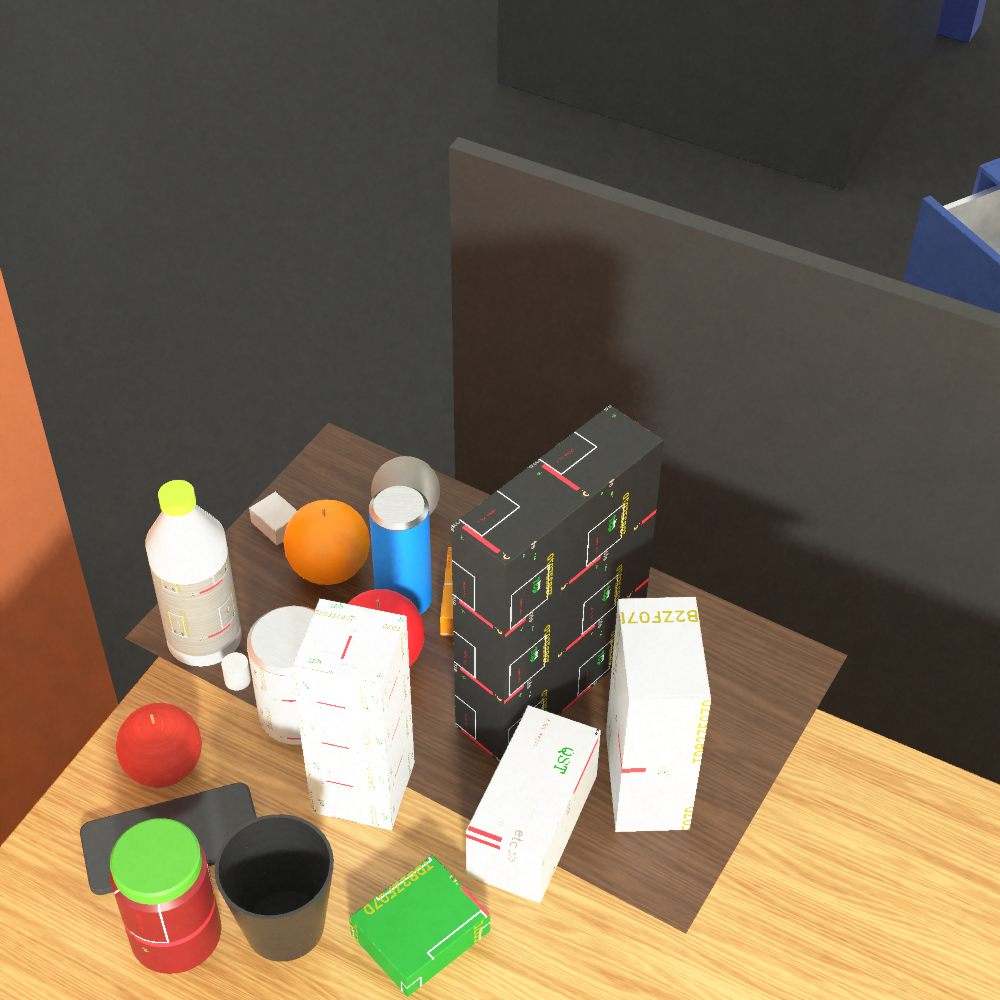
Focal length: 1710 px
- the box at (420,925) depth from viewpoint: 1.35m
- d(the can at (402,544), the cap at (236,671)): 0.19m
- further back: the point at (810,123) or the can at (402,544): The point at (810,123)
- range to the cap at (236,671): 1.52m
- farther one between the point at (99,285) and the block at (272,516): The point at (99,285)
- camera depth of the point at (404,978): 1.32m
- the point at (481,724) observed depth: 1.47m
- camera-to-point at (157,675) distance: 1.55m
